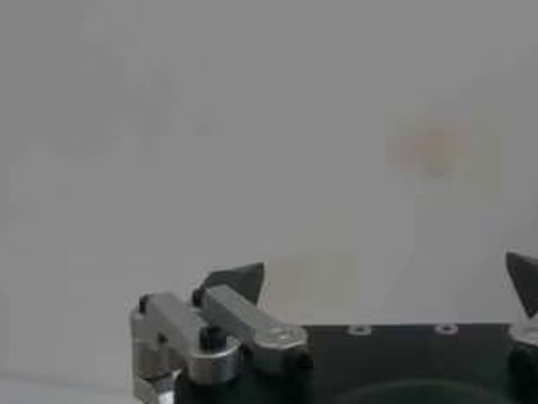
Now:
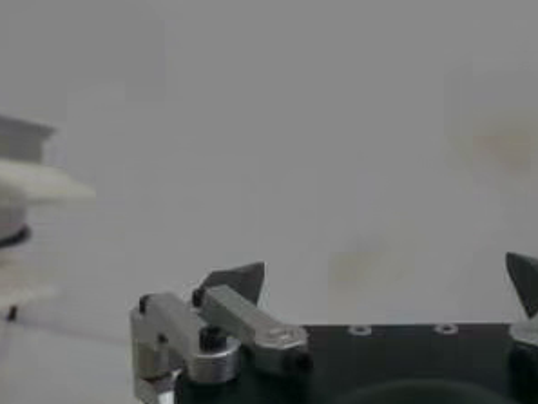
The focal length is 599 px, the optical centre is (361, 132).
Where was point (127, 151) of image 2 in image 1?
[44, 182]
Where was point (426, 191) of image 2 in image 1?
[352, 202]
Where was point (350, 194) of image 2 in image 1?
[276, 210]
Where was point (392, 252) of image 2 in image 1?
[321, 265]
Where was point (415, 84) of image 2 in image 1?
[335, 96]
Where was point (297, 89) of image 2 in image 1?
[217, 109]
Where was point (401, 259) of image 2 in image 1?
[330, 272]
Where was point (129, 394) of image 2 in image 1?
out of view
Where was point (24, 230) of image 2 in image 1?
out of view
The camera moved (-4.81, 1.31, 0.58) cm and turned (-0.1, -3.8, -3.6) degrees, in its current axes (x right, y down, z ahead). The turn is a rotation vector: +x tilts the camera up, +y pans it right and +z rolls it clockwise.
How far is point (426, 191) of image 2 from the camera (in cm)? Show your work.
Match in image 1: (352, 202)
Lens distortion: small
Corrected for the turn = (352, 202) rotated by (0.1, 3.8, 3.6) degrees = (387, 202)
Parallax in x = 387 - 426 = -39 px
Pixels from centre = 387 - 361 = 26 px
Depth = (focal length * move right - pixels from centre * move ahead) / parallax = (599 * (-4.81) - 26 * 0.58) / (-39) = (-2881.19 - 15.08) / (-39) = -2896.27 / (-39) = 74.3 cm
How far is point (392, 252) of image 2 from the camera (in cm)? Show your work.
Match in image 1: (321, 265)
Lens distortion: small
Corrected for the turn = (321, 265) rotated by (0.1, 3.8, 3.6) degrees = (353, 262)
Parallax in x = 353 - 392 = -39 px
Pixels from centre = 353 - 361 = -8 px
Depth = (focal length * move right - pixels from centre * move ahead) / parallax = (599 * (-4.81) - (-8) * 0.58) / (-39) = (-2881.19 - (-4.64)) / (-39) = -2876.55 / (-39) = 73.8 cm
